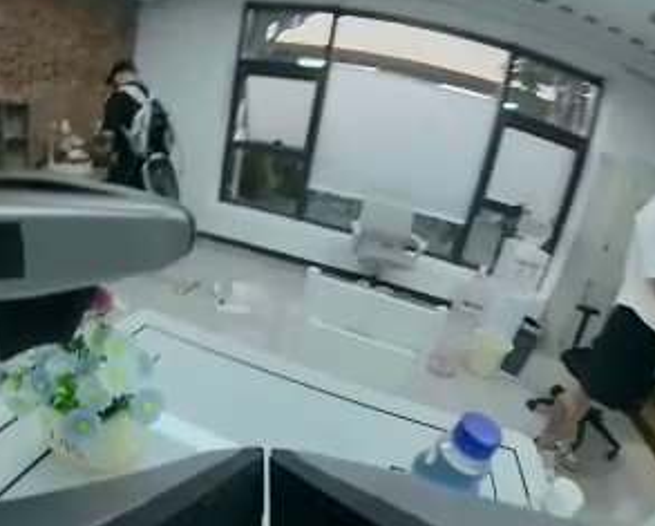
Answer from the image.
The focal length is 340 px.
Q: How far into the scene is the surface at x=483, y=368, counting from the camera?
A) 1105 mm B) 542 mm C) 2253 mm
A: C
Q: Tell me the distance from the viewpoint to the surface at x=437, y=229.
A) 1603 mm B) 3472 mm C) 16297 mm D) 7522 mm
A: B
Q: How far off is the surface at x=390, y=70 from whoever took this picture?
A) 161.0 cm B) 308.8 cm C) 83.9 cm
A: B
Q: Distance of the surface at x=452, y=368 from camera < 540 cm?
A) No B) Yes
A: B
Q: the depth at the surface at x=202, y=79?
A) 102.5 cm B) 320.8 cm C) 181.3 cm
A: B
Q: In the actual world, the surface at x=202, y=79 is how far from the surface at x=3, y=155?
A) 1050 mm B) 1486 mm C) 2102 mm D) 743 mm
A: C
